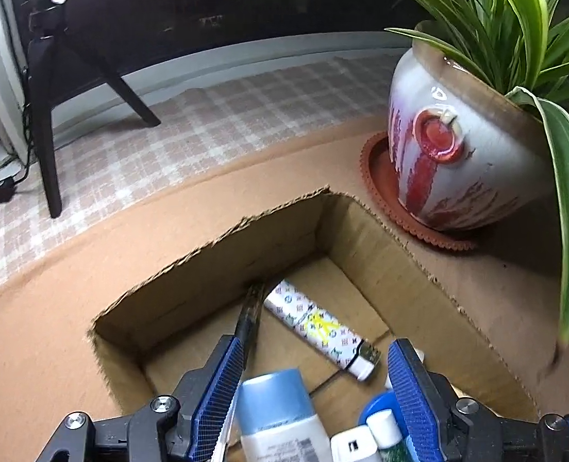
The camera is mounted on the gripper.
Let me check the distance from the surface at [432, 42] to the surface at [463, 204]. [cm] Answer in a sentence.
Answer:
As the crow flies, the surface at [432, 42] to the surface at [463, 204] is 11.5 cm.
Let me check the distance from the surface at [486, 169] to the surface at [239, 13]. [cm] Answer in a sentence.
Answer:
As the crow flies, the surface at [486, 169] to the surface at [239, 13] is 38.2 cm.
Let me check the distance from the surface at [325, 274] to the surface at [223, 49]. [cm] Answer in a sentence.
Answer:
As the crow flies, the surface at [325, 274] to the surface at [223, 49] is 35.1 cm.
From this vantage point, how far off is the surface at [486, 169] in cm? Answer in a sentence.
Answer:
The range from the camera to the surface at [486, 169] is 16.1 cm.
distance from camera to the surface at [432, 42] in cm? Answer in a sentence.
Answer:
Looking through the camera, the surface at [432, 42] is about 13.9 cm away.
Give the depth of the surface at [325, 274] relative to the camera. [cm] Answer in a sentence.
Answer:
The distance between the lens and the surface at [325, 274] is 22.5 cm.
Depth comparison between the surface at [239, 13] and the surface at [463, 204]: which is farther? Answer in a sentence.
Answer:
Comparing the surface at [239, 13] with the surface at [463, 204], the object at greater depth is the surface at [239, 13].
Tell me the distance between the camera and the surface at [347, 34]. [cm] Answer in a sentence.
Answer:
Judging by eye, the surface at [347, 34] is 47.1 cm from the camera.
